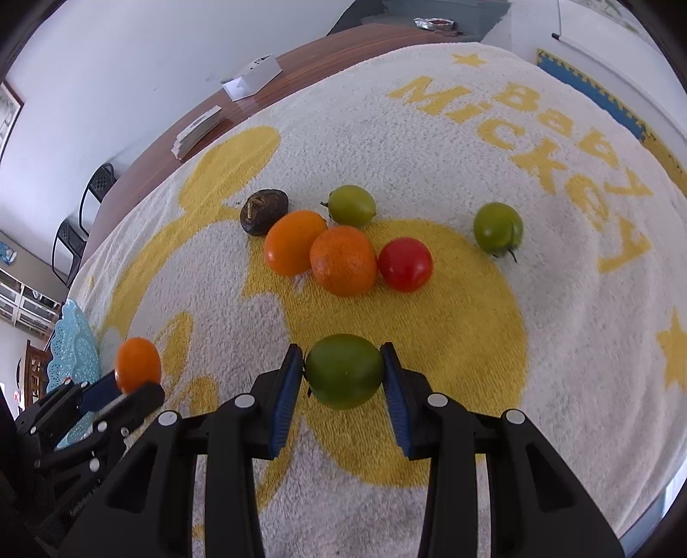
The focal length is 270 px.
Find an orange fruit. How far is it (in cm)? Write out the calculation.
Position in the image: (342, 254)
Edge pixels: (334, 227), (352, 295)
Span in pixels = √((352 - 334)² + (295 - 227)²) = 70 px
Actual span ≈ 3.6 cm
Distance = focal length × actual span / span in pixels = 270 × 3.6 / 70 = 13.9 cm
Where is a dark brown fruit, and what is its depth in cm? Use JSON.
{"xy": [265, 206], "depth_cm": 18.2}
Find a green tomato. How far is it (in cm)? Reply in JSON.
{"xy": [497, 227], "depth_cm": 11.8}
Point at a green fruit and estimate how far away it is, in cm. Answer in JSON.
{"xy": [344, 367], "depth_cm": 10.3}
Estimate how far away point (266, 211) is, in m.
0.18
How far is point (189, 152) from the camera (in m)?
0.36
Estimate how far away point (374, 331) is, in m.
0.14
